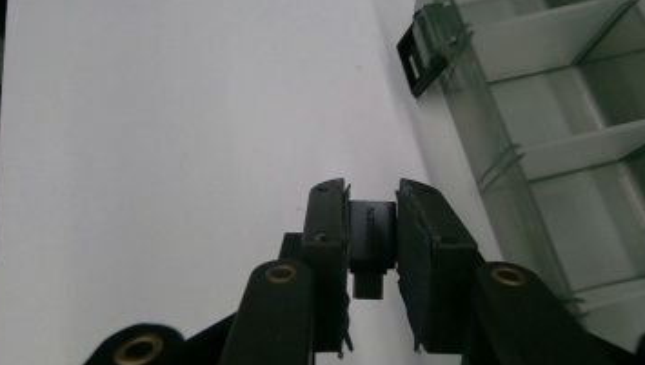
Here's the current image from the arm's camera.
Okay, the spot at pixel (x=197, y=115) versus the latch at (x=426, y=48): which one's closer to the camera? The latch at (x=426, y=48).
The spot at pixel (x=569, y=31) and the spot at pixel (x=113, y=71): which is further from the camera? The spot at pixel (x=113, y=71).
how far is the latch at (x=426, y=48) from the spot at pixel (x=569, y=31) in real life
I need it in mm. 56 millimetres.
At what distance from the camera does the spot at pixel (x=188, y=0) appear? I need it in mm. 205 millimetres.
